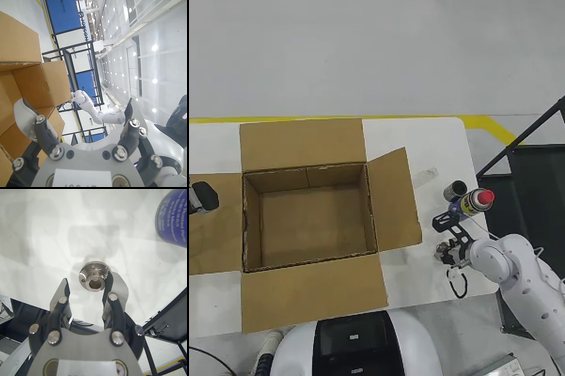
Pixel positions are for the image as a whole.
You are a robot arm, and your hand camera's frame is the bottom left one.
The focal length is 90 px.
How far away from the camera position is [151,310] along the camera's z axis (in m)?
0.183

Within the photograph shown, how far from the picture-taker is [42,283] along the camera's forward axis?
0.164 m

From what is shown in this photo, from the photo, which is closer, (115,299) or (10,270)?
(115,299)

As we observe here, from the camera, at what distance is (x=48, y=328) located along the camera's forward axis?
2.54 inches

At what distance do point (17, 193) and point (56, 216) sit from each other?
0.060 metres

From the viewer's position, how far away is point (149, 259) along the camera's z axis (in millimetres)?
124

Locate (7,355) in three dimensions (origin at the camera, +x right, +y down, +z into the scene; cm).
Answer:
(-44.8, 38.3, 37.6)

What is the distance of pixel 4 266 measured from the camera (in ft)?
0.480

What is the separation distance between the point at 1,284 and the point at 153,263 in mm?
308

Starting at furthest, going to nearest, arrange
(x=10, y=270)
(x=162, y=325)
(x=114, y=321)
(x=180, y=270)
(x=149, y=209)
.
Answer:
(x=162, y=325), (x=10, y=270), (x=180, y=270), (x=149, y=209), (x=114, y=321)

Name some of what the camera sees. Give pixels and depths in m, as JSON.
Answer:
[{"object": "metal flange", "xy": [93, 278], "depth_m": 0.120}]

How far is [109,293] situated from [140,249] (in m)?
0.080

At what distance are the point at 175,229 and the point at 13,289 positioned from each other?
289 millimetres

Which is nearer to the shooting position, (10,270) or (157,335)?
(10,270)

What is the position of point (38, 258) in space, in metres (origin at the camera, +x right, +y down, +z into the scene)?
(-0.092, -0.041, 0.134)

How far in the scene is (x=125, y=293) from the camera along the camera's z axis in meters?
0.094

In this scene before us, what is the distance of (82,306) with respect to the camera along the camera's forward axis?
0.632 ft

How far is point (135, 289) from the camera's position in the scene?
0.510ft
